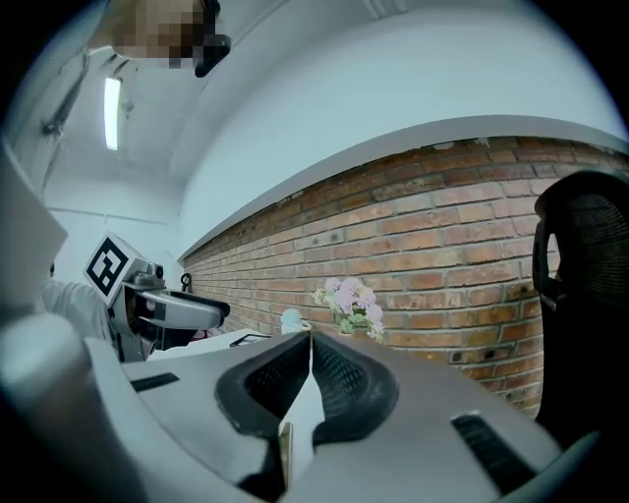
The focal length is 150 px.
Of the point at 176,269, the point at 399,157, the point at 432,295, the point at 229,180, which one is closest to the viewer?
the point at 432,295

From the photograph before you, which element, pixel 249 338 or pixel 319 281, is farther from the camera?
pixel 249 338

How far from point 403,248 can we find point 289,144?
21.94 inches

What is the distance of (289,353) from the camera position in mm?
80

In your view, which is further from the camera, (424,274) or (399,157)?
(399,157)

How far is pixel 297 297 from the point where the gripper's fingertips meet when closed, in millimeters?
534

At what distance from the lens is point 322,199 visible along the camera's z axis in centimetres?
57.7

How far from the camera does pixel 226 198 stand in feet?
2.552

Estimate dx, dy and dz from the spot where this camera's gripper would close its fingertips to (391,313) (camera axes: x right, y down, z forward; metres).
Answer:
(0.243, 0.124, 0.301)

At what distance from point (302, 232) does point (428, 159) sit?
0.541 m

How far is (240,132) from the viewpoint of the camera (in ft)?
2.493

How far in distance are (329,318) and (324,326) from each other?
1.61 inches

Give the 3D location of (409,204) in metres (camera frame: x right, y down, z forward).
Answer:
(0.292, -0.157, 0.398)

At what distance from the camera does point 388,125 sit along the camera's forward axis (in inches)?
11.88

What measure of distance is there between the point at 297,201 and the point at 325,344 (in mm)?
650

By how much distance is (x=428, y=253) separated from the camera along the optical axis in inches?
14.31

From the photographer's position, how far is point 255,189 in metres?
0.609

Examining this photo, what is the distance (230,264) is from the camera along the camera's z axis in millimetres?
1006

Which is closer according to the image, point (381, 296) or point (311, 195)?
point (381, 296)

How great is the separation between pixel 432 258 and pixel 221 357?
48.5cm

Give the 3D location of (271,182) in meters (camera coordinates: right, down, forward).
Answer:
(-0.169, -0.294, 0.546)

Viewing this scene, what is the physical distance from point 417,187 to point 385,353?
49.7 cm

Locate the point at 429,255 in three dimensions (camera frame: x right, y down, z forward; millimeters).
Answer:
(328, 0, 360)

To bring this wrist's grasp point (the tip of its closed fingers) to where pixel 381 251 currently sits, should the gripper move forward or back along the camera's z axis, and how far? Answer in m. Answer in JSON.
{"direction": "forward", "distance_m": 0.335}

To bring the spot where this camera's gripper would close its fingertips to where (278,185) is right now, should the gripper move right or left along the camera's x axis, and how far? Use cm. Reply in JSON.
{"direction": "left", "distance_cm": 13.2}

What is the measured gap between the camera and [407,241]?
39.9cm

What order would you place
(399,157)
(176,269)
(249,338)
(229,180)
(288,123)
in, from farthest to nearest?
(176,269)
(229,180)
(249,338)
(288,123)
(399,157)
